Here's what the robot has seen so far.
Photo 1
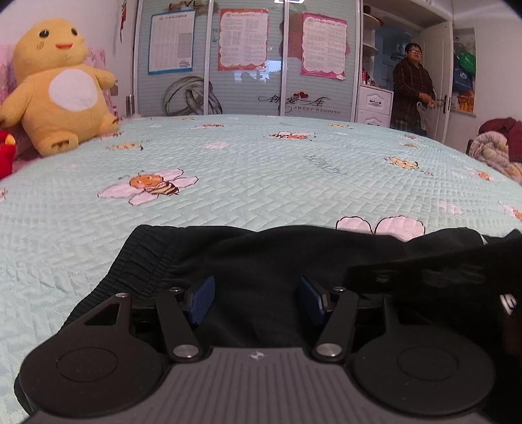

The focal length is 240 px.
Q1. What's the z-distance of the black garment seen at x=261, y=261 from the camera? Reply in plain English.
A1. In camera coordinates, the black garment seen at x=261, y=261 has a depth of 5.9 in.

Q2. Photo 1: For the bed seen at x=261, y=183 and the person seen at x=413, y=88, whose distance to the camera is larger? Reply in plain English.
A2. In terms of distance to the camera, between the bed seen at x=261, y=183 and the person seen at x=413, y=88 the larger belongs to the person.

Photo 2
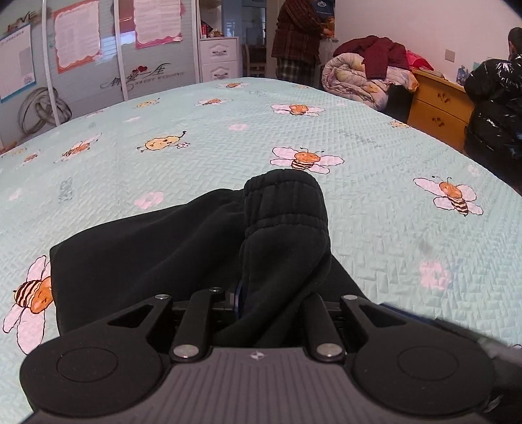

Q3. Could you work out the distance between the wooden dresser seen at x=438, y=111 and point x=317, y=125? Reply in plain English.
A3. Taking depth into account, the wooden dresser seen at x=438, y=111 and point x=317, y=125 are 38.1 in apart.

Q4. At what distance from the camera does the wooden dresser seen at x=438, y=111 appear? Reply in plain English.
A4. The wooden dresser seen at x=438, y=111 sits 38.2 in from the camera.

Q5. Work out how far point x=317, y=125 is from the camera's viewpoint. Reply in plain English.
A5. Point x=317, y=125 is at a depth of 25.0 in.

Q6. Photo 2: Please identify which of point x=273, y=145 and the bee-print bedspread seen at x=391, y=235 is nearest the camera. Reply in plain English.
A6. Of the two, point x=273, y=145 and the bee-print bedspread seen at x=391, y=235, the one nearest the camera is the bee-print bedspread seen at x=391, y=235.

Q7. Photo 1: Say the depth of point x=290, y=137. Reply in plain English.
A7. Seen from the camera, point x=290, y=137 lies at a depth of 26.6 in.

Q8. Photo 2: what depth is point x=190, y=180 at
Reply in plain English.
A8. The camera is separated from point x=190, y=180 by 16.3 in.

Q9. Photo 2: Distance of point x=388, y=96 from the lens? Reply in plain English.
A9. The distance from the camera to point x=388, y=96 is 43.6 in.

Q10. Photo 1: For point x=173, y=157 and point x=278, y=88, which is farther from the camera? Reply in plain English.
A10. Of point x=173, y=157 and point x=278, y=88, the one sitting further away is point x=278, y=88.

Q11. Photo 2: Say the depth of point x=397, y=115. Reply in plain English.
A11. Seen from the camera, point x=397, y=115 lies at a depth of 45.8 in.

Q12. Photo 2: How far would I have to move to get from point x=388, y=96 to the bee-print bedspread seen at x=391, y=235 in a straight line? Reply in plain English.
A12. The real-world distance between point x=388, y=96 and the bee-print bedspread seen at x=391, y=235 is approximately 48.4 in.

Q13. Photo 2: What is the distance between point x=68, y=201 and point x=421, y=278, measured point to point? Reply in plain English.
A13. From point x=68, y=201 to point x=421, y=278 it is 23.6 in.

